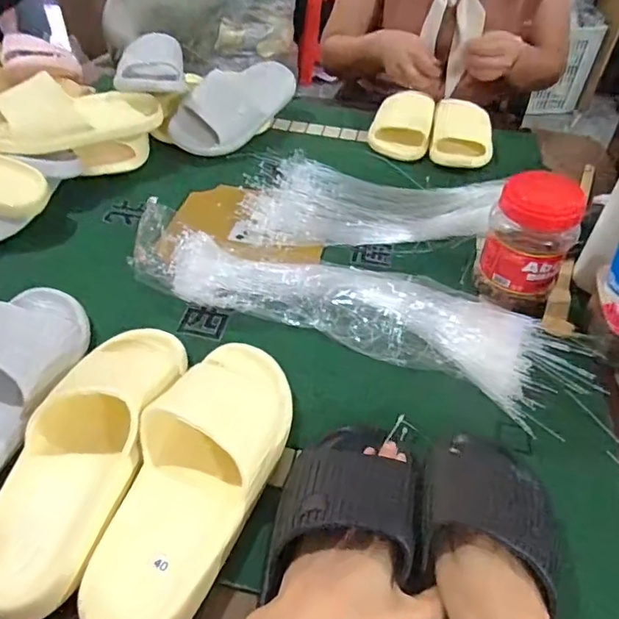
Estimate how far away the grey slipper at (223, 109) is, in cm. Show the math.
Edge pixels: (180, 148), (278, 63)
Physical size parallel to the image plane ~ 21.7 cm
Size in the image = sqrt((278 - 180)**2 + (148 - 63)**2) = 130 px
Focal length ~ 520 px
Depth = focal length * physical size / size in the image = 520 * 21.7 / 130 = 86.8 cm
